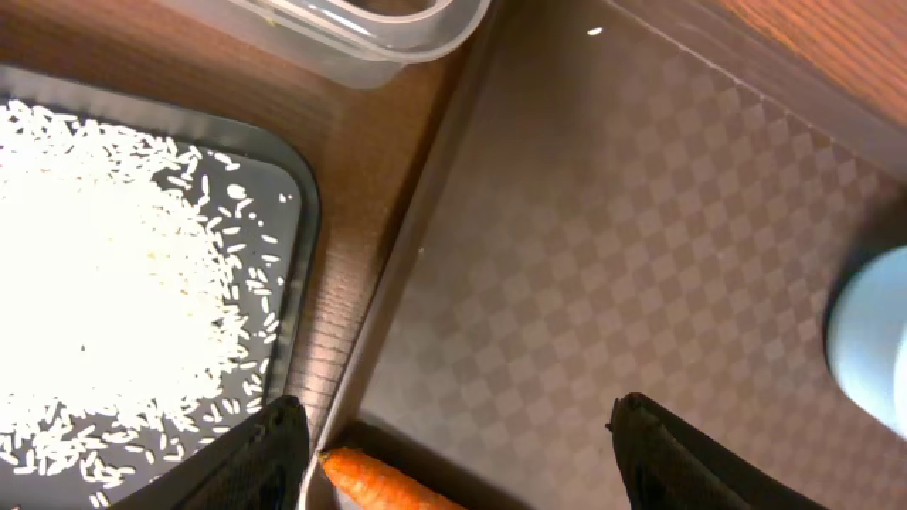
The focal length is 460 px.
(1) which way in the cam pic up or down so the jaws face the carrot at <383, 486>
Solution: down
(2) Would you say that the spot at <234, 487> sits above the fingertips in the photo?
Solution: no
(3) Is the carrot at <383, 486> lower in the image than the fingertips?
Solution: yes
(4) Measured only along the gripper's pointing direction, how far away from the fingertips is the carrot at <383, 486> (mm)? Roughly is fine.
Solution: ~56 millimeters
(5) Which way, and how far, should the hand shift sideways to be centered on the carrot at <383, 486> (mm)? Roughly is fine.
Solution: 29 millimeters left
